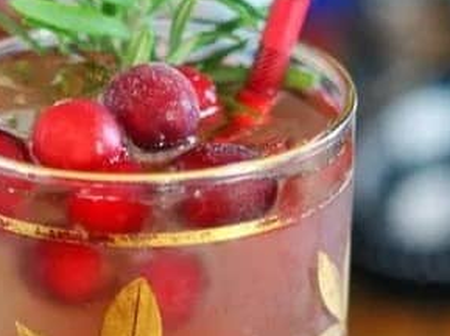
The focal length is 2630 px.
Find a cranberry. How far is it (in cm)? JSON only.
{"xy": [226, 193], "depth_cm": 42.5}
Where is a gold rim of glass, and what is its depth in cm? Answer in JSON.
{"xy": [147, 176], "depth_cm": 42.1}
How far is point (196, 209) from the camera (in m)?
0.425
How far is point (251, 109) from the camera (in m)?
0.456
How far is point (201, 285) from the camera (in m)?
0.431
